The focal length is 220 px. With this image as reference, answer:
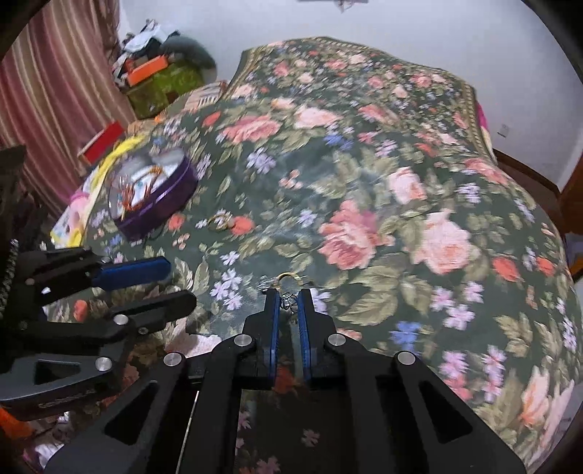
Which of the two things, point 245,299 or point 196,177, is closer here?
point 245,299

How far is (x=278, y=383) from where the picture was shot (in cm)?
11.1

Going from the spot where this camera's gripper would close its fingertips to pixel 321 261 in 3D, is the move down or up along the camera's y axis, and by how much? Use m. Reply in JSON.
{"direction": "up", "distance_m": 0.022}

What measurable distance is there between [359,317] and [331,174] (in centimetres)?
11.7

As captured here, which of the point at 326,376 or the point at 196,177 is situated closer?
the point at 326,376

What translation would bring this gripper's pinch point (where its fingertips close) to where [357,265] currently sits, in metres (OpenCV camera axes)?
(0.049, -0.020, 0.017)

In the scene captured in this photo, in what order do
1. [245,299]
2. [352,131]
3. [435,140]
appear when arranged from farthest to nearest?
1. [435,140]
2. [352,131]
3. [245,299]

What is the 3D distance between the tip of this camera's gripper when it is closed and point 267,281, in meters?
0.029

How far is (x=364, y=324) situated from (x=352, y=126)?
204 millimetres

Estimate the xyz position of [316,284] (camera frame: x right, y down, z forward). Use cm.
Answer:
(2.2, 2.9, 15.0)

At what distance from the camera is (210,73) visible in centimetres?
134.1

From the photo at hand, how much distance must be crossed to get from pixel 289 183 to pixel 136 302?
14.6cm

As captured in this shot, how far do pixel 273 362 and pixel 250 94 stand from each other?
55.2cm

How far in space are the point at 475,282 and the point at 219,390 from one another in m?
0.133

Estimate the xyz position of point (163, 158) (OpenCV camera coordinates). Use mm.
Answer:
(-134, -92, 212)

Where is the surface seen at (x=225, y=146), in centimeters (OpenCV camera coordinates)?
(-6.0, -9.7, 21.3)

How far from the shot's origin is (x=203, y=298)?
0.487 feet

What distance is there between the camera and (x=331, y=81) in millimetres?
452

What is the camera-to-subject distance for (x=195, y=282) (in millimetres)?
156

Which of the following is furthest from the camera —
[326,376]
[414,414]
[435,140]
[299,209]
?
[435,140]

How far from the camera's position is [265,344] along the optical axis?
78mm

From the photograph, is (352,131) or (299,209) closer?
(299,209)

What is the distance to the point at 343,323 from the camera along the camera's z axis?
0.403 feet

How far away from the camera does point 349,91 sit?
1.116 ft

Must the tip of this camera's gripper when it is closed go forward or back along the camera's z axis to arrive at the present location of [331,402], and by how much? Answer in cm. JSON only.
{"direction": "back", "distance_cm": 3.7}

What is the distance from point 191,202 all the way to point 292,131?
4.87 inches

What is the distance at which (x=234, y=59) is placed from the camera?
120.8 centimetres
